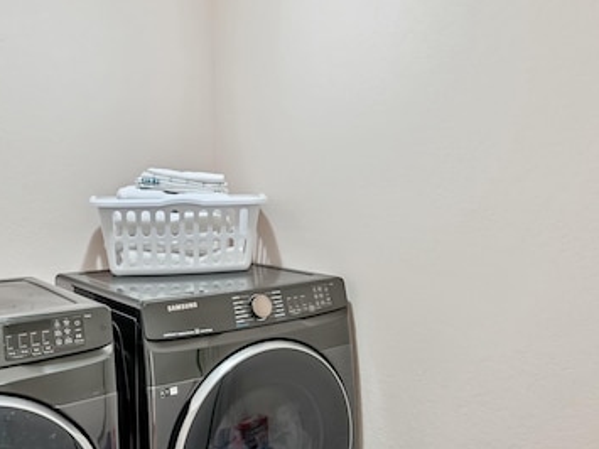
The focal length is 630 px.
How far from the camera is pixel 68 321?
1.45 m

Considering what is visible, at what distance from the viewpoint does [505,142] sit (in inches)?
58.2

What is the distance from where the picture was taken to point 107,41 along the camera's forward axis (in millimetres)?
2199

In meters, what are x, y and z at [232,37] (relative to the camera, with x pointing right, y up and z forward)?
(-0.25, 0.70, 2.36)

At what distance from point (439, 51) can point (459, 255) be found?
52 centimetres

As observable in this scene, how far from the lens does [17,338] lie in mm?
1356

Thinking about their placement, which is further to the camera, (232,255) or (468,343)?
(232,255)

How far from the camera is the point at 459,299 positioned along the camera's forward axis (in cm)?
160

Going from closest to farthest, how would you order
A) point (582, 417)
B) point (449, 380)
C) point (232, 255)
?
point (582, 417)
point (449, 380)
point (232, 255)

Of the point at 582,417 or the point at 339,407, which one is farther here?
the point at 339,407

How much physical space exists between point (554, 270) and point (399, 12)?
79cm

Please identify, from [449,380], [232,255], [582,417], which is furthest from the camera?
[232,255]

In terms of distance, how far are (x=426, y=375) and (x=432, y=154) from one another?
0.59 metres

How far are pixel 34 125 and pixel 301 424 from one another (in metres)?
1.27

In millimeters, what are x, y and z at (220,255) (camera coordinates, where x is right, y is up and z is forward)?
(-258, -100, 2068)

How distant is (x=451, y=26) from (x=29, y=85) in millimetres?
1354

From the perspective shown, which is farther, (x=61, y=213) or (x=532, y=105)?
(x=61, y=213)

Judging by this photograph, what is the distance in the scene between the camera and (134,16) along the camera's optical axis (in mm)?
2257

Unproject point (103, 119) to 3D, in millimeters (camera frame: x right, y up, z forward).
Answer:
(-689, 372, 2208)

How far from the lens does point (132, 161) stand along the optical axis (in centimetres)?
228

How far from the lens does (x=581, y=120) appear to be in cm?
133

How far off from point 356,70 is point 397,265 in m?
0.58

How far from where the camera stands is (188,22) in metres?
2.40
